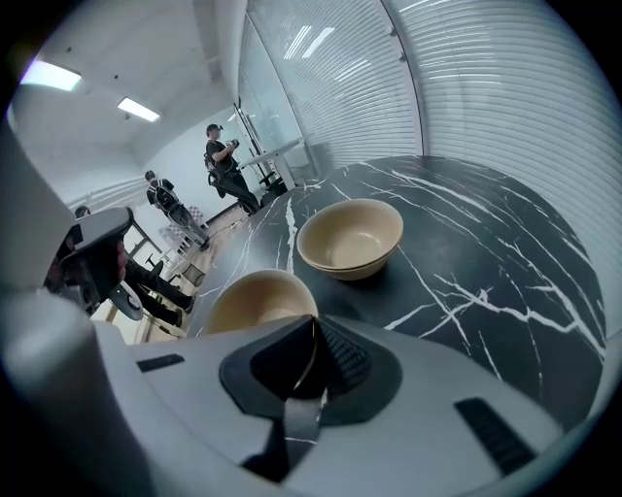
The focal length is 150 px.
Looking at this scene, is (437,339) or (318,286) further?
(318,286)

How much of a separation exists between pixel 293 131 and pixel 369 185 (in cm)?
150.8

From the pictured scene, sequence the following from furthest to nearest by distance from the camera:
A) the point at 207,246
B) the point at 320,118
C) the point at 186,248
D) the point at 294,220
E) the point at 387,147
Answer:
the point at 186,248
the point at 207,246
the point at 320,118
the point at 387,147
the point at 294,220

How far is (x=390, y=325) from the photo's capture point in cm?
11.7

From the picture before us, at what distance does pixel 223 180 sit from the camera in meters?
1.214

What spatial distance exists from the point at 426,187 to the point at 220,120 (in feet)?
15.304

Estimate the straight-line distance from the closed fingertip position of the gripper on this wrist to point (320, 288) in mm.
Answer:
72

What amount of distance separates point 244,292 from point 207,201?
4.603m

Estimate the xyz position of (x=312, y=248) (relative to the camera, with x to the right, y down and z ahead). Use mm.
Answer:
(-4, 5, 188)

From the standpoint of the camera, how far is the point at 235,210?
11.714 ft

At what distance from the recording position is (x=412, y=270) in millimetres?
149

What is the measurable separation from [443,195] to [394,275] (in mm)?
212

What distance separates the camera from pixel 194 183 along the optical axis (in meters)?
3.096

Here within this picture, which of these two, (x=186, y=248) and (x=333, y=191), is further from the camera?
(x=186, y=248)

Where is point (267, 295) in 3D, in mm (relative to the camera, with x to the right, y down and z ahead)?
(-52, 57, 151)

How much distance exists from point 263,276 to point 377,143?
83.2cm

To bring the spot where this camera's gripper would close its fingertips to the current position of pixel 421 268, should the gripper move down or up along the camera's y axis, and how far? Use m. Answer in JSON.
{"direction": "up", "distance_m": 0.025}

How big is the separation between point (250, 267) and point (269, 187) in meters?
1.302

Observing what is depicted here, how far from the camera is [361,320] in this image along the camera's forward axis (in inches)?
5.17

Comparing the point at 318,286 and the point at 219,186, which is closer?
the point at 318,286

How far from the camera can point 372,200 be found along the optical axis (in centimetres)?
18.1

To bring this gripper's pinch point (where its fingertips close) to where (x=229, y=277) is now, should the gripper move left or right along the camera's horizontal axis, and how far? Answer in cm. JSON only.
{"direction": "left", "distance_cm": 15.8}

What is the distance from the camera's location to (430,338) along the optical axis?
95mm

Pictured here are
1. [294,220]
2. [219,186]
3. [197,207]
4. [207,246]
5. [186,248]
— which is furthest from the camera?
[197,207]

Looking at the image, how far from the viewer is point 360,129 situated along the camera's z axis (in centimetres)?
67.1

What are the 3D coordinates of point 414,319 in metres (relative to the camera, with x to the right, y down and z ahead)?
(0.092, 0.071, 0.112)

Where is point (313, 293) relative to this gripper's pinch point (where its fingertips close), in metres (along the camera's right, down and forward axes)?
(0.004, 0.009, 0.069)
